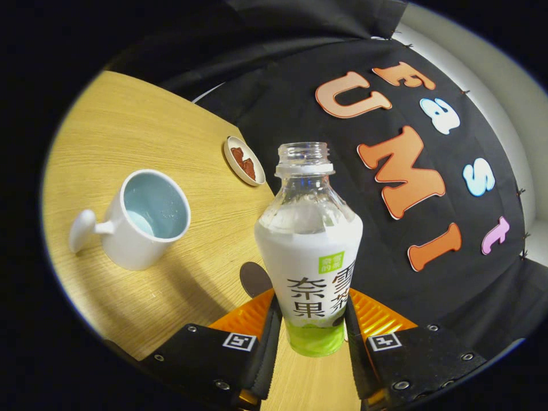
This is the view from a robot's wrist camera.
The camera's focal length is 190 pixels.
the small coaster at <244, 161> z-depth (inches)	26.1
the dark disc at <254, 279> camera range (inches)	14.7
far object the surface at <461, 298> vs the uncapped bottle at <309, 251>	surface at <461, 298>
the surface at <283, 134> depth estimate (inches)	30.2
viewer distance to the surface at <233, 253> (inches)	14.7
range to the surface at <234, 126> (inches)	34.5
